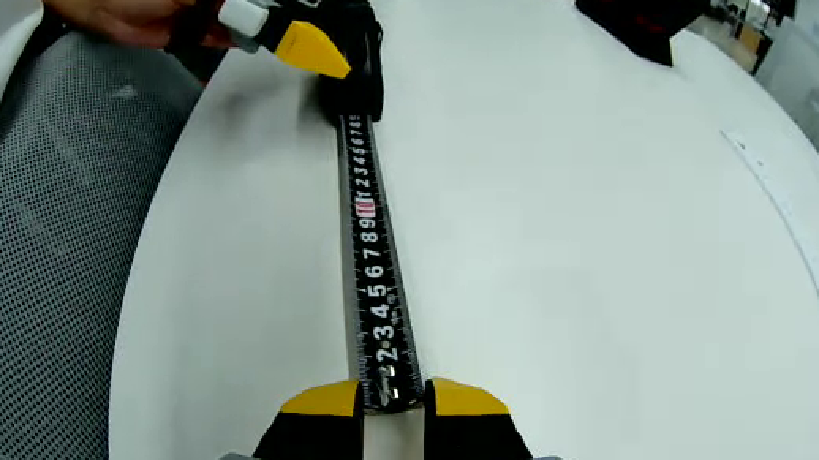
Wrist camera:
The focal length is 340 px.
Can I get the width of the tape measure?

~2.4 centimetres

